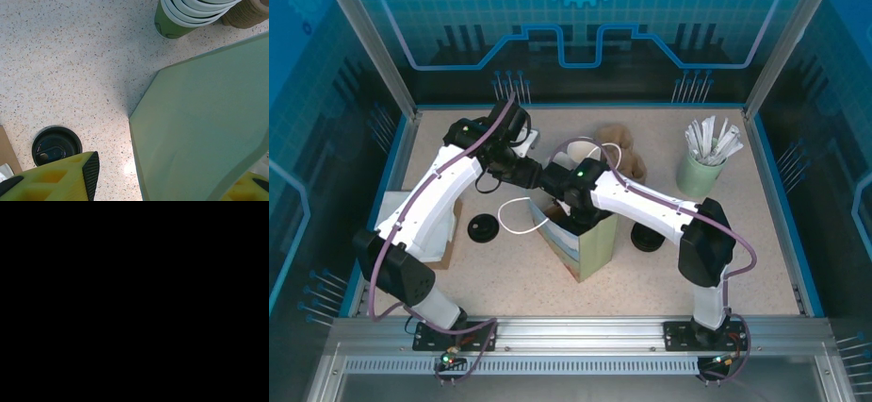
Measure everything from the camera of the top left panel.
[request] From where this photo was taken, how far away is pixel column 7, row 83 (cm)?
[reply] 29.1 cm
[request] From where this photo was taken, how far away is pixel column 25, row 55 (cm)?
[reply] 28.9 cm
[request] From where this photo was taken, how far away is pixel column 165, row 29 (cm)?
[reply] 25.7 cm
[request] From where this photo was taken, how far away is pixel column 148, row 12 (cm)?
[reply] 30.0 cm
